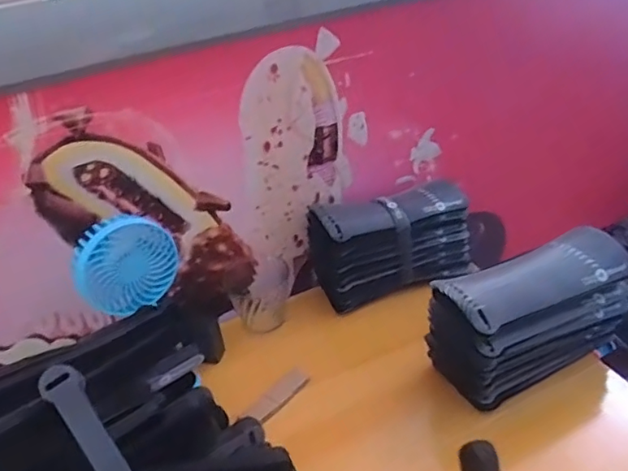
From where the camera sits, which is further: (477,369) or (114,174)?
(114,174)

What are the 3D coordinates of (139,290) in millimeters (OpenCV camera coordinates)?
(-187, 59, 594)

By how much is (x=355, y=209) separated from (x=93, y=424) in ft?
1.404

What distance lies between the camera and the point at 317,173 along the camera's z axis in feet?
2.526

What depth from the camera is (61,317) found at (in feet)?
2.218

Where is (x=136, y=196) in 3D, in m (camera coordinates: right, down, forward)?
(-0.212, -0.047, 0.660)

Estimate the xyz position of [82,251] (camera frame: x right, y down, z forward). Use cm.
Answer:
(-22.9, 1.6, 55.0)

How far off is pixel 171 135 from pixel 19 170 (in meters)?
0.166

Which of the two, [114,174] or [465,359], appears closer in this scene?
[465,359]

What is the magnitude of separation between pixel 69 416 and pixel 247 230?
0.369 metres

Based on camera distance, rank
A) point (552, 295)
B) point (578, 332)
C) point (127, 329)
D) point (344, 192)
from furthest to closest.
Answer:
point (344, 192) → point (578, 332) → point (552, 295) → point (127, 329)

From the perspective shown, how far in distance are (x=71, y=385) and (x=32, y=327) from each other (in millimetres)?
279

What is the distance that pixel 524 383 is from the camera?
0.596 m

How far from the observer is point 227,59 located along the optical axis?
0.681 m

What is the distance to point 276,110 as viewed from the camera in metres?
0.701

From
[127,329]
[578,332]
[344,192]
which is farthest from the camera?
[344,192]

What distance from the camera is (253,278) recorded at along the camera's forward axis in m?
0.762

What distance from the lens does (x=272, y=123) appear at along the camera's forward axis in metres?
0.708

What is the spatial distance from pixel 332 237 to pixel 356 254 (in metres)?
0.043

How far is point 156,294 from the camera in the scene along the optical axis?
23.94 inches

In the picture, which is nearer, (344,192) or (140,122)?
(140,122)

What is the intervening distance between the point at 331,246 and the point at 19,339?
39.8 cm

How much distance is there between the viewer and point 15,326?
0.663 metres
